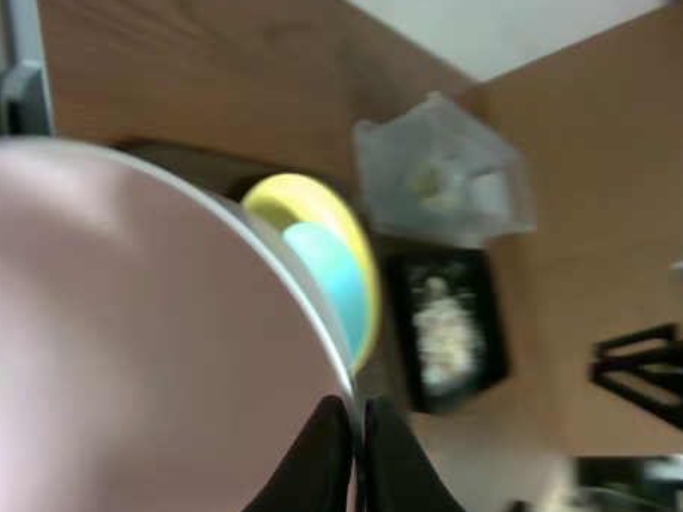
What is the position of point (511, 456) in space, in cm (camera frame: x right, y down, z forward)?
(26.1, 30.8, 73.7)

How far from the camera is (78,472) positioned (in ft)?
0.395

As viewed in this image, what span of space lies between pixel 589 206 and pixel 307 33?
68.1cm

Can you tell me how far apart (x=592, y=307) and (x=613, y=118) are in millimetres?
369

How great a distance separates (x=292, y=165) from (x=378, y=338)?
0.651 ft

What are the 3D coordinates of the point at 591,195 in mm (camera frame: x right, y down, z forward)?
(492, -119, 938)

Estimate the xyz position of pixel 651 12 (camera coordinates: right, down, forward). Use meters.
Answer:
(0.562, -0.442, 0.855)

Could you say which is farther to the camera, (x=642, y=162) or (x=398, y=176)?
(x=642, y=162)

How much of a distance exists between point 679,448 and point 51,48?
43.49 inches

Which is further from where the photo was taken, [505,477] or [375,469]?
[505,477]

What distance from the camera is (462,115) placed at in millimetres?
583

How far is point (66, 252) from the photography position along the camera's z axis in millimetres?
118

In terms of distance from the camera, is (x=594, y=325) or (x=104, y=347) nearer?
(x=104, y=347)

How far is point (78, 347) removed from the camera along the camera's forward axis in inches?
4.79

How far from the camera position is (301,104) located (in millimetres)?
502

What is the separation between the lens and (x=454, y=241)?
2.352 ft

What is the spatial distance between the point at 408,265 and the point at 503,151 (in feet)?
0.901

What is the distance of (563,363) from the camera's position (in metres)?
0.996

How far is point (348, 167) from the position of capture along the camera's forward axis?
546 millimetres

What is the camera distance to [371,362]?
0.491 m

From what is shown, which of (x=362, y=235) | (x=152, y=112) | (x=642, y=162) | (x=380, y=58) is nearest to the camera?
(x=152, y=112)

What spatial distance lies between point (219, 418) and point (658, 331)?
46.5 cm

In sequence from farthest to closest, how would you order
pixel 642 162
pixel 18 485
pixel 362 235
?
pixel 642 162 > pixel 362 235 > pixel 18 485
